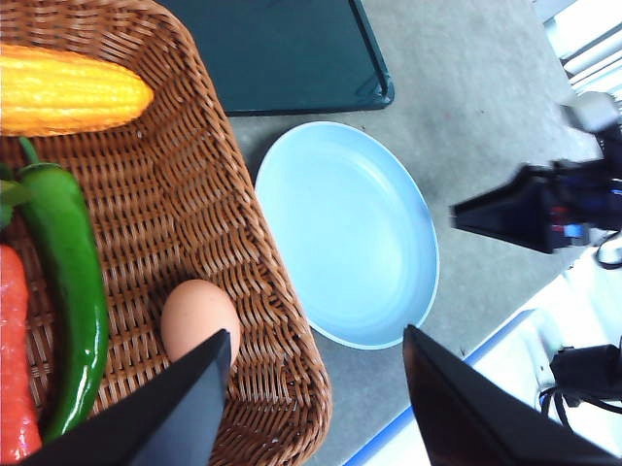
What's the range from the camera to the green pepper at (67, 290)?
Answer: Close to 22.3 cm.
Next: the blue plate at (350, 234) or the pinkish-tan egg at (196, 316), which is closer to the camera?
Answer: The pinkish-tan egg is nearer the lens.
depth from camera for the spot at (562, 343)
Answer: It's 55.8 cm away.
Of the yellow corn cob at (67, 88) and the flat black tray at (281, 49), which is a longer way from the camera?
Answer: Looks like the flat black tray.
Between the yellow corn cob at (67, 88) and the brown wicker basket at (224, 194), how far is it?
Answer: Straight line: 10.1 cm.
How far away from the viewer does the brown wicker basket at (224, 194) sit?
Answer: About 28.1 cm.
